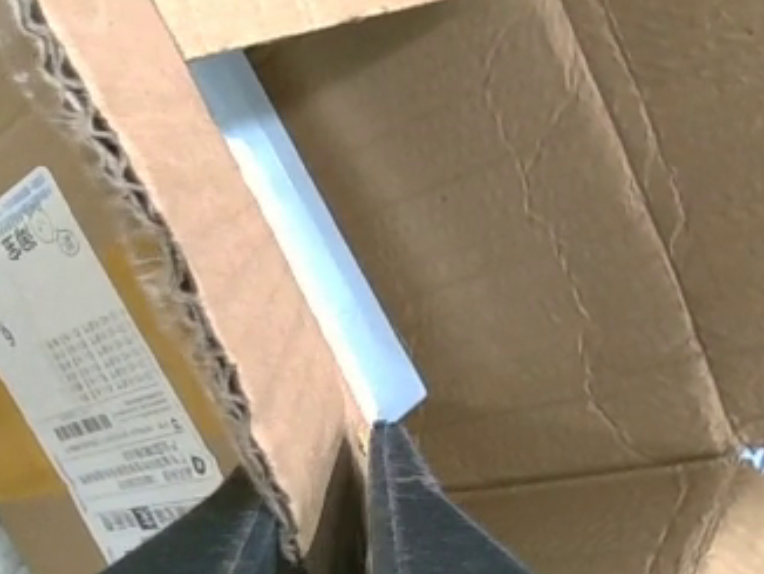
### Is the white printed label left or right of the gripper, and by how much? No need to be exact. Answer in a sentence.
Measured left/right from the fingertips, the white printed label sits 8 centimetres left.

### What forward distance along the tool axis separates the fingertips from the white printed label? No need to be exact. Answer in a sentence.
Counting only the direction the gripper points, the white printed label is ahead of the jaw tips by 6 centimetres.

